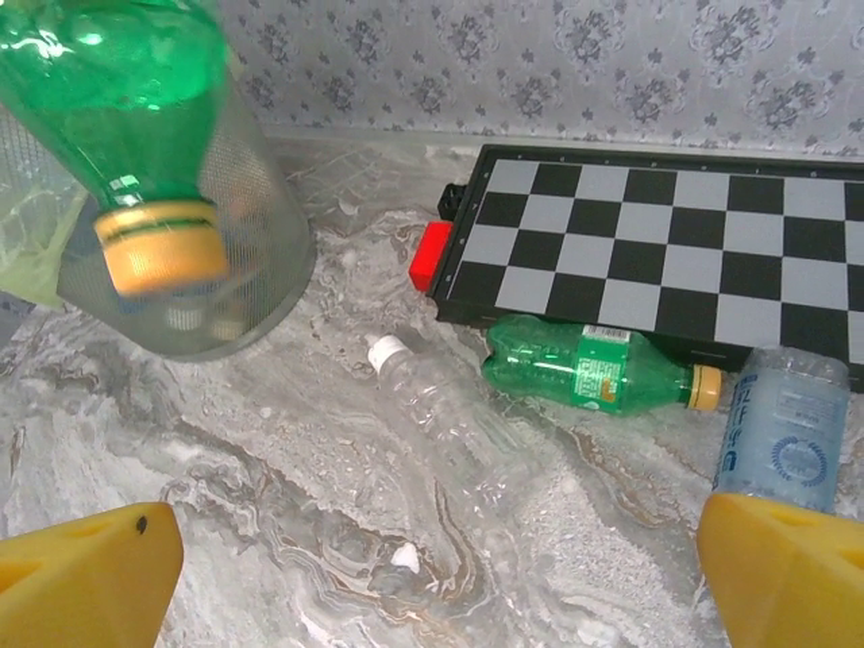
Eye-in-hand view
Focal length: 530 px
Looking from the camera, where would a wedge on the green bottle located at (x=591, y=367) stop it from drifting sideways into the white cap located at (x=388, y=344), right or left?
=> left
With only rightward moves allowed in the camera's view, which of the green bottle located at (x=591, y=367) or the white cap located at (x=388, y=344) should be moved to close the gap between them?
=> the white cap
